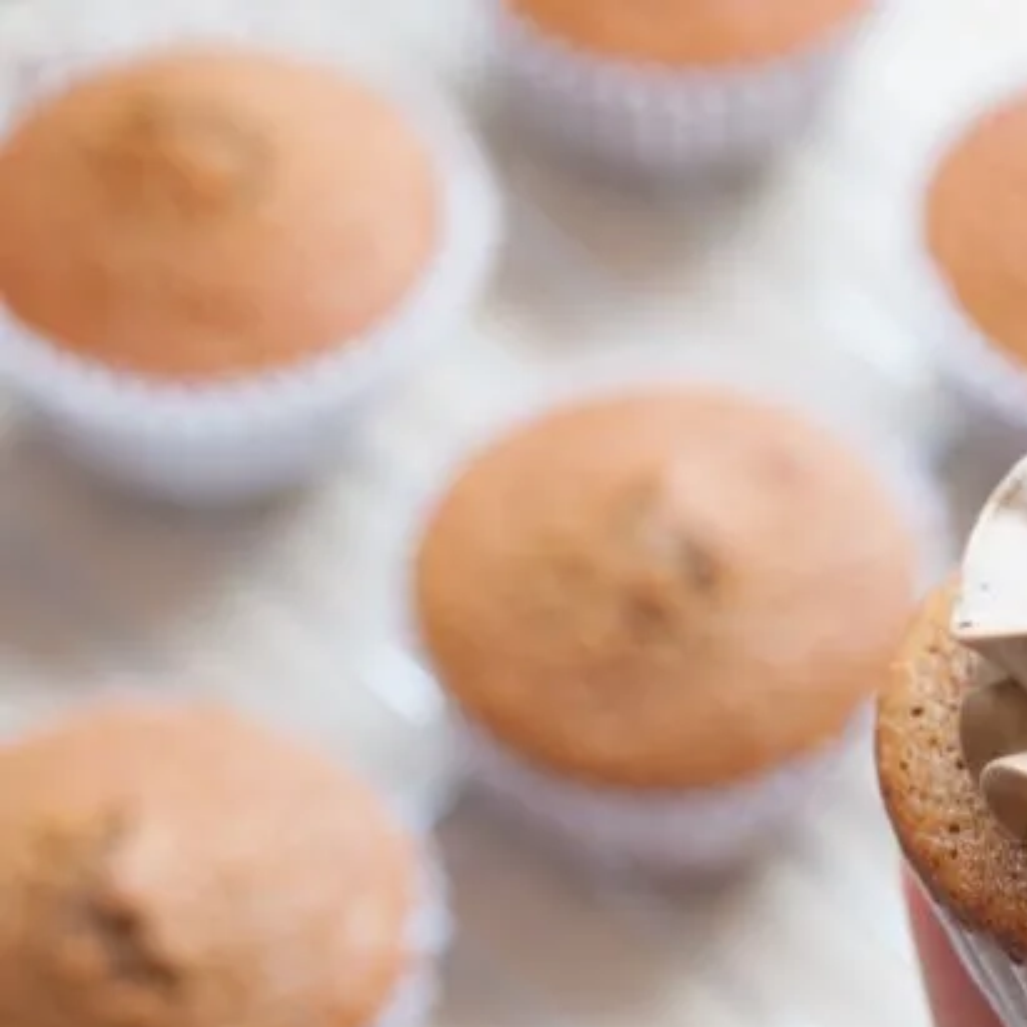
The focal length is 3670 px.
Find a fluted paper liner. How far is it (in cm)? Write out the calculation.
Position in the image: (700, 810)
Edge pixels: (580, 860), (935, 486)
Size in pixels = √((935 − 580)² + (860 − 486)²) = 516 px
Physical size ≈ 6.2 cm
Depth = focal length × physical size / size in pixels = 3670 × 6.2 / 516 = 44.1 cm
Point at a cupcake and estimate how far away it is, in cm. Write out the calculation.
Position in the image: (660, 618)
Edge pixels: (481, 788), (850, 453)
Size in pixels = √((850 − 481)² + (788 − 453)²) = 498 px
Physical size ≈ 5.9 cm
Depth = focal length × physical size / size in pixels = 3670 × 5.9 / 498 = 43.5 cm
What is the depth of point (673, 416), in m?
0.452
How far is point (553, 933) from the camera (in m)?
0.443
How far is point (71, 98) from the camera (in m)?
0.478
